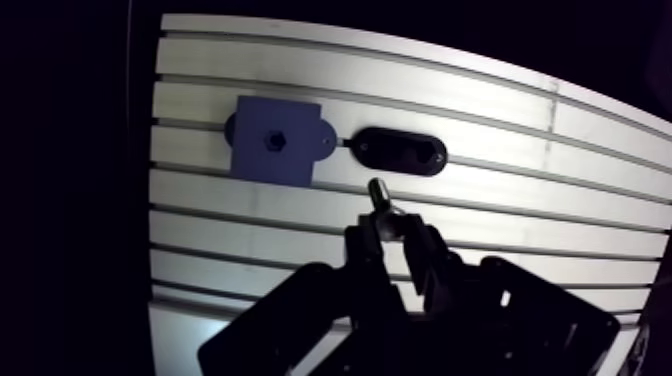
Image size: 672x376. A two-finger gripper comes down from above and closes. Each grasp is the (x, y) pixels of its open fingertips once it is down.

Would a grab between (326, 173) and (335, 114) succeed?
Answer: No

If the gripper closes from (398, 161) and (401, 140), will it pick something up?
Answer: No

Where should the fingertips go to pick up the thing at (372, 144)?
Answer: [[394, 180], [405, 121]]

